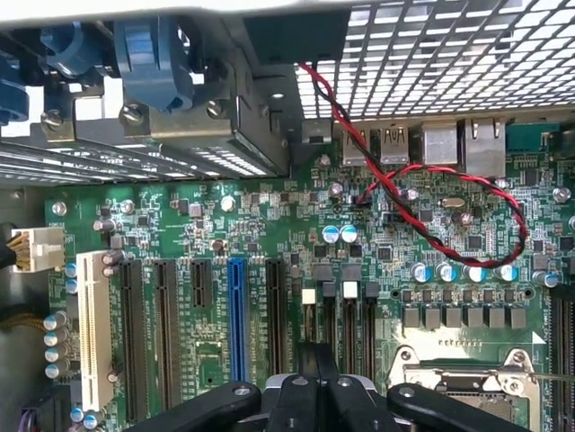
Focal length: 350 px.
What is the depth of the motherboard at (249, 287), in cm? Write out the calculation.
Physical span: about 27.6 cm
Edges: (50, 288), (552, 287)
Apparent span = sqrt((552 - 50)^2 + (288 - 287)^2) = 502 px
Distance from the camera = focal length * physical span / apparent span = 350 * 27.6 / 502 = 19.2 cm
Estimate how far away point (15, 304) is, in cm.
19.0
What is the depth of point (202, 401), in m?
0.09
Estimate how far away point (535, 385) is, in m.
0.18
